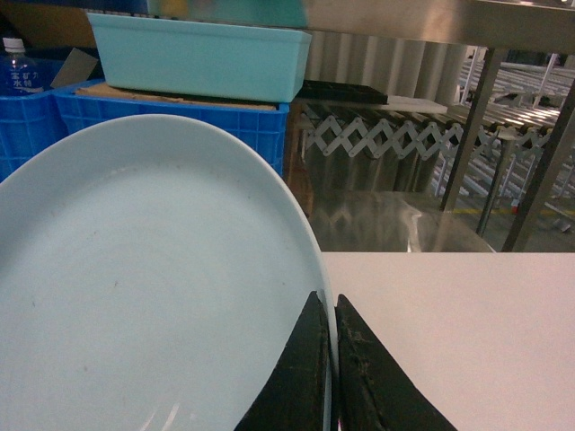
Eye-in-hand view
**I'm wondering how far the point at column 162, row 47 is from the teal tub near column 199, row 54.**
55 mm.

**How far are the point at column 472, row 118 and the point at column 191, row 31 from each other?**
1103 mm.

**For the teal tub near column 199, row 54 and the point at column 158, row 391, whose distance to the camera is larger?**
The teal tub near column 199, row 54.

